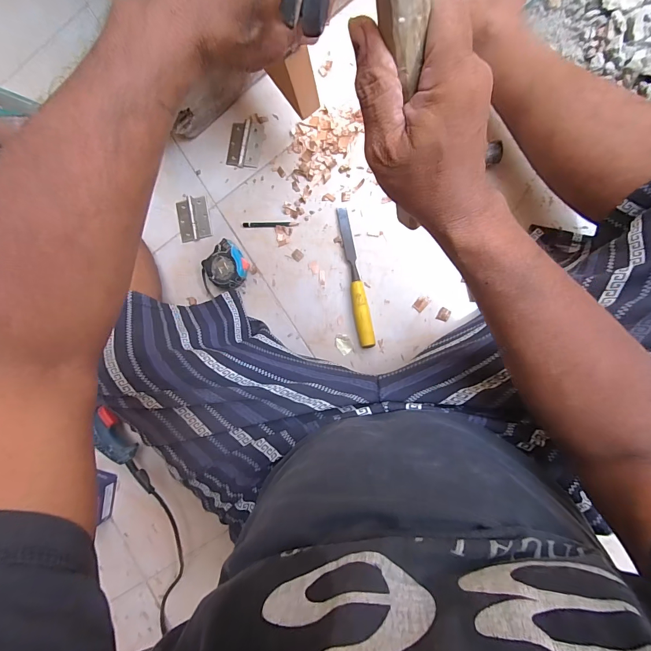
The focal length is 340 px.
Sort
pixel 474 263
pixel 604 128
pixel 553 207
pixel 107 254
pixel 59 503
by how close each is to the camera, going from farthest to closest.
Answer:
1. pixel 553 207
2. pixel 604 128
3. pixel 474 263
4. pixel 107 254
5. pixel 59 503

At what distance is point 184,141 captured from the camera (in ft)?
2.059

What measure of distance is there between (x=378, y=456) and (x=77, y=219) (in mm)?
279

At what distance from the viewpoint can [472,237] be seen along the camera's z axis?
0.241 m

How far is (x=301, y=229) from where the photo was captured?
0.593 metres

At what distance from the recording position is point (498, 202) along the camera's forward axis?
0.243 meters

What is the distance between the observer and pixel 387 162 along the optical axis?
0.223m

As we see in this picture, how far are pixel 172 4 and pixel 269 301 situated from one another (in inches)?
16.51

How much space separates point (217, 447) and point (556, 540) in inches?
14.10

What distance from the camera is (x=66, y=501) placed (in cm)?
18.5

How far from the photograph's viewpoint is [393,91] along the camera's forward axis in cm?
20.1

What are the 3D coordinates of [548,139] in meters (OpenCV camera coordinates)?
(0.264, -0.221, 0.406)

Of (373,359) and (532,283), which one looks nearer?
(532,283)

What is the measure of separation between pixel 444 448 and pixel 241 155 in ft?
1.871

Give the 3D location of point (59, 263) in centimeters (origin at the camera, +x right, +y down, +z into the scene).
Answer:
(-15.5, -3.6, 19.9)

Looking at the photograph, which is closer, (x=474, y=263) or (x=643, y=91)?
(x=474, y=263)

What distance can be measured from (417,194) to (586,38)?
54.6 centimetres

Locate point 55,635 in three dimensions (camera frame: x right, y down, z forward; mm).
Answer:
(-125, 144, 159)

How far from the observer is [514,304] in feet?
0.816

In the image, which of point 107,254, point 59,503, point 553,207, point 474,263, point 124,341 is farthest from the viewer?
point 553,207

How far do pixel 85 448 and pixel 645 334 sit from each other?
0.479 metres

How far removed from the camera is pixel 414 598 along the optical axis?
211 mm

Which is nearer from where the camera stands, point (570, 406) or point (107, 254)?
point (107, 254)
